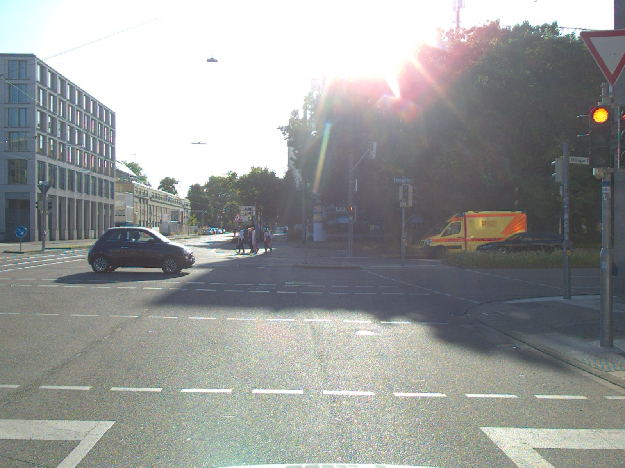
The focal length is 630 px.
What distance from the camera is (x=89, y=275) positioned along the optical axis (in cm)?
2005

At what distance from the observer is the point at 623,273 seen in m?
14.4

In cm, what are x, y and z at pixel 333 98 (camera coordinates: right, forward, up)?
(161, 4992, 1021)

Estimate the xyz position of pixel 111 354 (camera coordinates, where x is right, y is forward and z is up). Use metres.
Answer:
(-2.49, 7.80, -1.43)

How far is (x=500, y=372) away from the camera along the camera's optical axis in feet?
24.0

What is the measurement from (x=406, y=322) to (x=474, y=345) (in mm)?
2358

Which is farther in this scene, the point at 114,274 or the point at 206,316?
the point at 114,274

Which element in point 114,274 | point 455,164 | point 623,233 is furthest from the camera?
point 455,164

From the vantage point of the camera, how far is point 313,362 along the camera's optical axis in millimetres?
7641

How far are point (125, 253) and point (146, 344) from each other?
1308cm

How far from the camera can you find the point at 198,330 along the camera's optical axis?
980cm

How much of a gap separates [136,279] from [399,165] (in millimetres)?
27134

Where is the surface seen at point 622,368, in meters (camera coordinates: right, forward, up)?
(3.65, 7.50, -1.51)

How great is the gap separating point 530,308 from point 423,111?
31.4 metres

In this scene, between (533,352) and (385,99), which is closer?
(533,352)

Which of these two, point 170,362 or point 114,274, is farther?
point 114,274

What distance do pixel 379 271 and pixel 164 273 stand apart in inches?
300

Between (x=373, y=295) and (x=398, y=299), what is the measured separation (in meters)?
0.96

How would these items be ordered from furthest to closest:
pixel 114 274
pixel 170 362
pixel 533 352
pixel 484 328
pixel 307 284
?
pixel 114 274 → pixel 307 284 → pixel 484 328 → pixel 533 352 → pixel 170 362

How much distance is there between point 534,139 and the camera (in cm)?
4304

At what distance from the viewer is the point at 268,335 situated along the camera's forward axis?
9621 millimetres

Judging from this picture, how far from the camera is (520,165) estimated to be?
43996 millimetres

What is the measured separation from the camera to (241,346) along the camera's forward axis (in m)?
8.70
